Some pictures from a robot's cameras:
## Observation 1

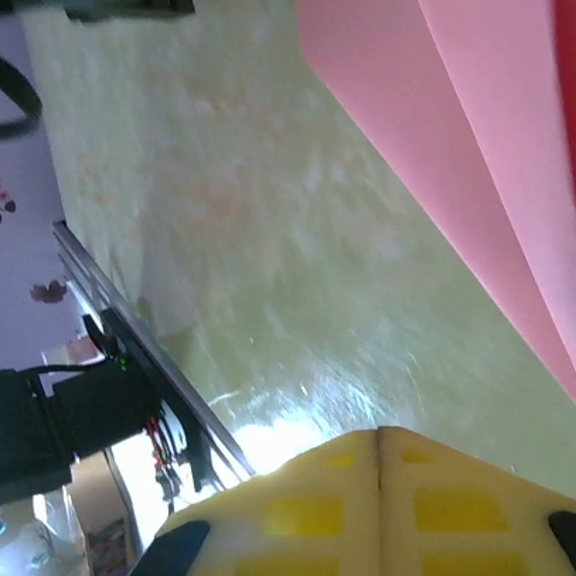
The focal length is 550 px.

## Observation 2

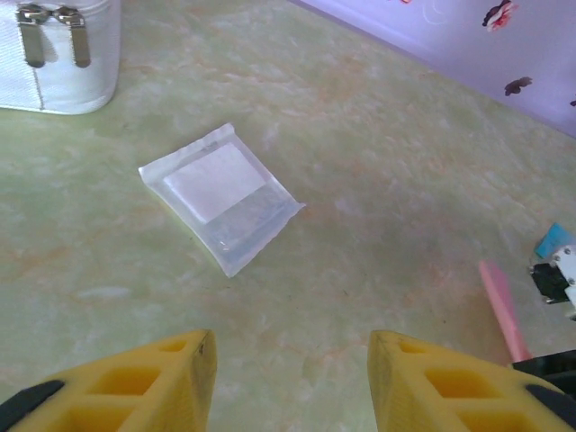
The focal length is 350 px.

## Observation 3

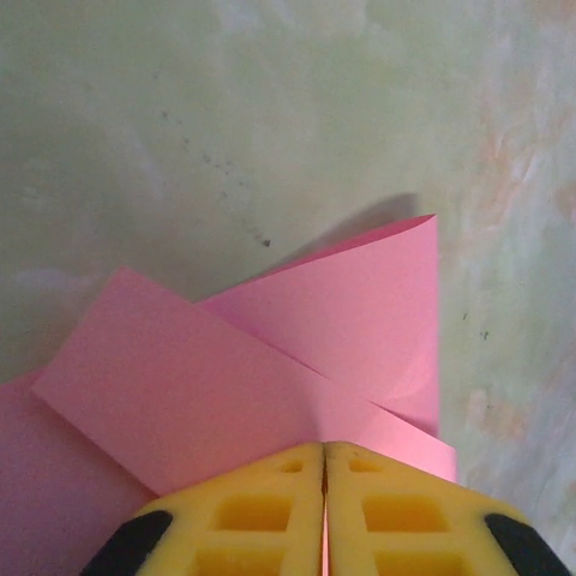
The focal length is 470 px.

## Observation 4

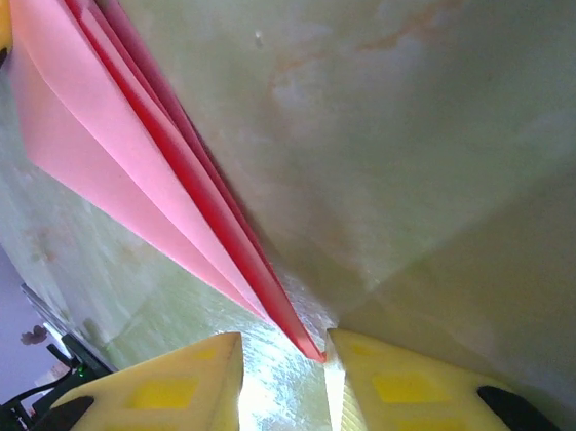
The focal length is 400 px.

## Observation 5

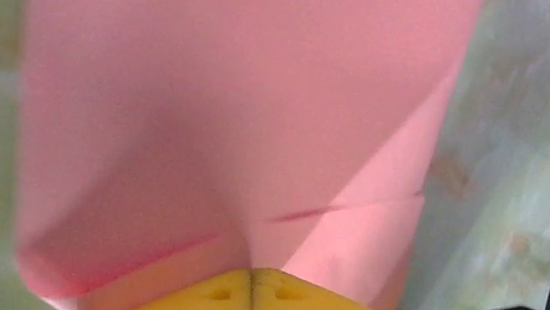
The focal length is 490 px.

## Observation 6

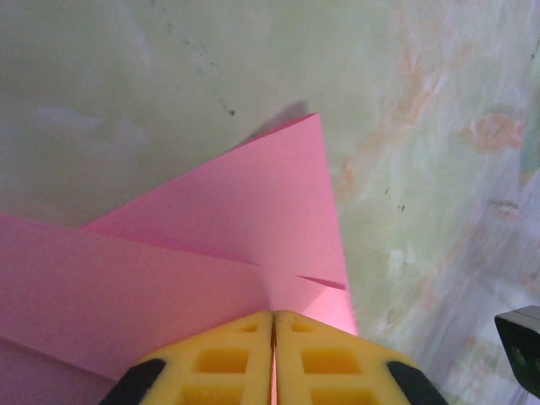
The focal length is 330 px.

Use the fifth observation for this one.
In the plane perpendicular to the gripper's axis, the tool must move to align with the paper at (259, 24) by 1 mm right and 46 mm up.
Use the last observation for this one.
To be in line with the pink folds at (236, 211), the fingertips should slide 9 mm left.
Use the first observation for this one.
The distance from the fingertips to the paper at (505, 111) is 73 mm.
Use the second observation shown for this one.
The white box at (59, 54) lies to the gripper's left.
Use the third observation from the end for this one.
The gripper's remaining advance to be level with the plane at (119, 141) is 36 mm.
